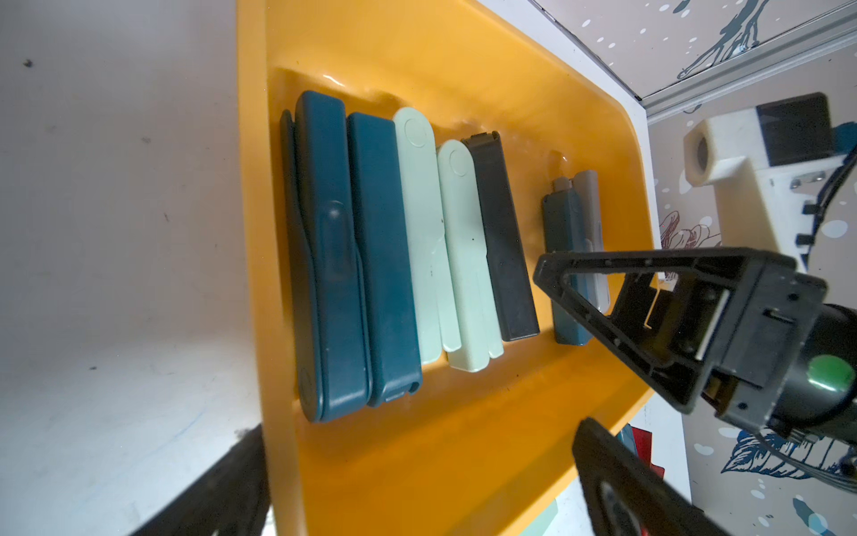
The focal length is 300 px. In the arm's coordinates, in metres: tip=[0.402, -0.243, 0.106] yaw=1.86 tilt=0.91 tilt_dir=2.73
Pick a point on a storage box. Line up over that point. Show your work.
Storage box: at (453, 460)
Spot straight below the gripper: (352, 399)
Offset right in the image ~ 0.068 m
Offset up in the image ~ -0.042 m
Image right, in the arm's axes = (cos(yaw), sin(yaw)) = (cos(1.86), sin(1.86)) = (-0.285, 0.958)
Image up, in the arm's axes = (-sin(yaw), cos(yaw)) = (-0.958, -0.285)
Move = offset right * image right + offset up * image up = 0.068 * (-0.285, 0.958) + (-0.042) * (-0.958, -0.285) = (0.021, 0.077) m
Goal = tip + move = (0.402, -0.243) + (0.021, 0.077) = (0.423, -0.166) m
Length of the move = sqrt(0.021**2 + 0.077**2) = 0.080 m
Lined up already (within 0.02 m)? 0.080 >= 0.02, so no
